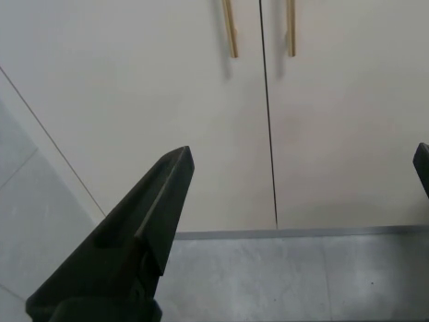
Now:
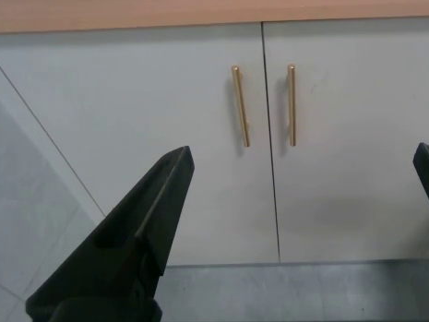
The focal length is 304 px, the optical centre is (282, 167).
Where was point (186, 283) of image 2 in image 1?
[172, 256]
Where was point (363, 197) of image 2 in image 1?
[376, 141]
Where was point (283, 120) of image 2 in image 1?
[279, 23]
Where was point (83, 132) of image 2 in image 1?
[30, 39]
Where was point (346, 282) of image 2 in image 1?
[353, 254]
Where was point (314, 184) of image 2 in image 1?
[317, 122]
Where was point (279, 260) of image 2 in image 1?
[276, 227]
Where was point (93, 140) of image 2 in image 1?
[44, 52]
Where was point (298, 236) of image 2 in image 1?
[298, 195]
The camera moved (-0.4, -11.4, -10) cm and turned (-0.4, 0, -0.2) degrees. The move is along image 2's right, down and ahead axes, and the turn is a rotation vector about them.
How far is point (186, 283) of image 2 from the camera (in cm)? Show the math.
Match in image 1: (172, 256)
Lens distortion: small
Without the rotation = (172, 256) rotated by (0.4, 0, 0.2) degrees = (172, 253)
Disparity in y = 253 - 283 = -30 px
Pixels from centre = 253 - 167 = 86 px
Depth = (focal length * move down - pixels from centre * move ahead) / disparity = (304 * (-11.4) - 86 * (-10)) / (-30) = (-3465.6 - (-860)) / (-30) = -2605.6 / (-30) = 86.9 cm
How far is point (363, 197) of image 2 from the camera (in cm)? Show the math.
Match in image 1: (376, 141)
Lens distortion: small
Without the rotation = (376, 141) rotated by (0.4, 0, 0.2) degrees = (376, 139)
Disparity in y = 139 - 197 = -58 px
Pixels from centre = 139 - 167 = -28 px
Depth = (focal length * move down - pixels from centre * move ahead) / disparity = (304 * (-11.4) - (-28) * (-10)) / (-58) = (-3465.6 - 280) / (-58) = -3745.6 / (-58) = 64.6 cm
